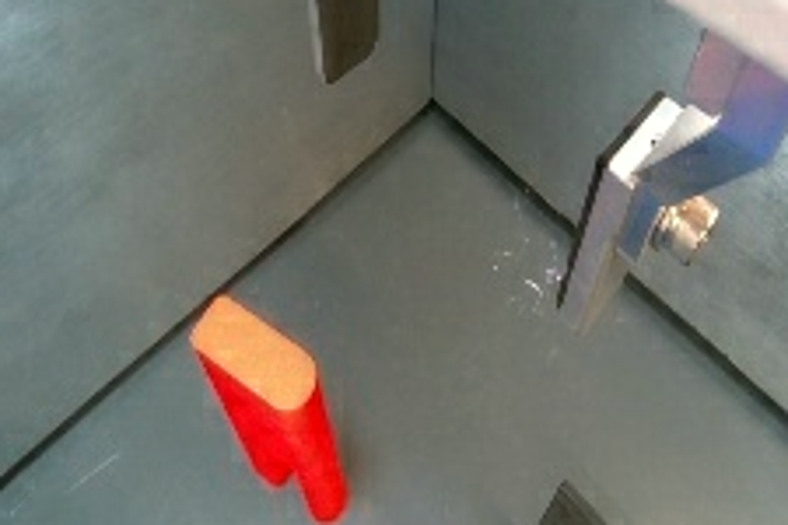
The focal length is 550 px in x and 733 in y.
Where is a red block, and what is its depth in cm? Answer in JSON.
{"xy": [271, 390], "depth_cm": 20.0}
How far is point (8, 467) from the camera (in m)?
0.283
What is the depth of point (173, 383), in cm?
31.4
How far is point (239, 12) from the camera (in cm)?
33.4
